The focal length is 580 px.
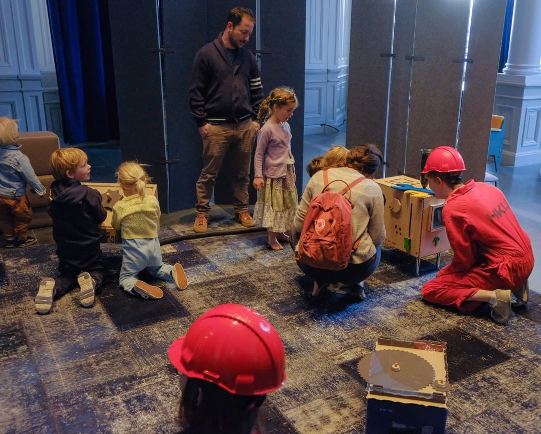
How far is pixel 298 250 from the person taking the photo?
120 inches

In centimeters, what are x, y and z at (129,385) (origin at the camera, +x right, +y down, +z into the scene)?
(-61, 73, 252)

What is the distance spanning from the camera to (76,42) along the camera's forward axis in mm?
7277

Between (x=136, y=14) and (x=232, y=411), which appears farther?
(x=136, y=14)

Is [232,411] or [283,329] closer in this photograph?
[232,411]

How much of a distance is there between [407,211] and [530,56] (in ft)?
13.3

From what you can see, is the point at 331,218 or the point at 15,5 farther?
the point at 15,5

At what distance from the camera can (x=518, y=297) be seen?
323cm

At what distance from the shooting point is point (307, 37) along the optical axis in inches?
328

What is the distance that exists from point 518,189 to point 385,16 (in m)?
2.44

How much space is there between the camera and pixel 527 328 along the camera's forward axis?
302 centimetres

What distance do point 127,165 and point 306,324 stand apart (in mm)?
1337

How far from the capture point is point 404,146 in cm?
471

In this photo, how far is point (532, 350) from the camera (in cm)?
280

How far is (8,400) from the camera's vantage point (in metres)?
2.43

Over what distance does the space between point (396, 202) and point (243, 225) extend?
4.39 ft

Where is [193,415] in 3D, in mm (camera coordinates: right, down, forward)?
(-180, 459, 1349)

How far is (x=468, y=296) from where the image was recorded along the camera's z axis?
312 cm

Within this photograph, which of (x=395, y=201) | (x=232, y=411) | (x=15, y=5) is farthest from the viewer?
(x=15, y=5)

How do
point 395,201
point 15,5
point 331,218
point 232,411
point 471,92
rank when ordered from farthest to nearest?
1. point 15,5
2. point 471,92
3. point 395,201
4. point 331,218
5. point 232,411

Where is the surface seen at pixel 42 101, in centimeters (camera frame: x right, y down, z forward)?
(-278, -141, 709)

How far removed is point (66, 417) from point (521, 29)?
6.30 meters

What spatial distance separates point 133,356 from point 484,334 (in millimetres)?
1745
